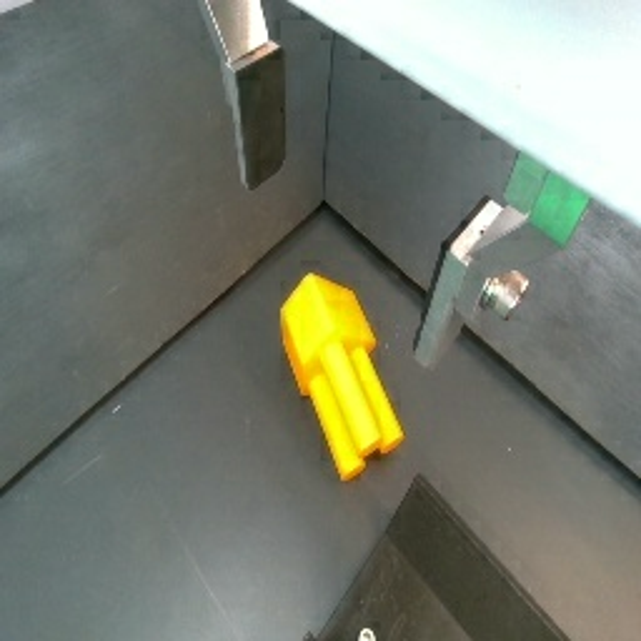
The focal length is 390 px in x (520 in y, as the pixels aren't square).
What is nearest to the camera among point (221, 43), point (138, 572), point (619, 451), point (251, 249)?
point (221, 43)

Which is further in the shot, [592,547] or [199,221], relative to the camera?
[199,221]

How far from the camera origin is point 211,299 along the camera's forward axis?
352mm

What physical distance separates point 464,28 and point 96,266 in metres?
0.306

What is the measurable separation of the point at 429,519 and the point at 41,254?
30.5cm

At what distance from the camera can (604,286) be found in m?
0.286

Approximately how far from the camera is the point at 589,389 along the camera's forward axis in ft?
0.951

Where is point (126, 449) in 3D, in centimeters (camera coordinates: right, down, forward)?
(-14.3, 7.3, 30.0)

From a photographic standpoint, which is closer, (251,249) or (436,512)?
(436,512)

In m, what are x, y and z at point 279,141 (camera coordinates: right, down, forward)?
(-0.015, -0.060, 0.173)

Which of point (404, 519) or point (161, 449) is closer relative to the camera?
point (404, 519)

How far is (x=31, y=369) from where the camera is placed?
28.5 centimetres

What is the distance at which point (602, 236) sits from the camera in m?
0.287

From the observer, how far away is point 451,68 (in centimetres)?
6.8

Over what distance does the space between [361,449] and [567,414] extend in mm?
170

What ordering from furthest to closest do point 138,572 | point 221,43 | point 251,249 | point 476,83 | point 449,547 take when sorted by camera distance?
1. point 251,249
2. point 138,572
3. point 449,547
4. point 221,43
5. point 476,83

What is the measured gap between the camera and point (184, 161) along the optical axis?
1.091 ft

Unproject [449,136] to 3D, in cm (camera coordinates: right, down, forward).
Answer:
(12.0, -12.3, 34.2)

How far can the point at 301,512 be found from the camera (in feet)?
0.911

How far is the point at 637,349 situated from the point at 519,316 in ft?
0.252

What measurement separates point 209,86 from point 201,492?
9.97 inches

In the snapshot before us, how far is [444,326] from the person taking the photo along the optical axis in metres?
0.129
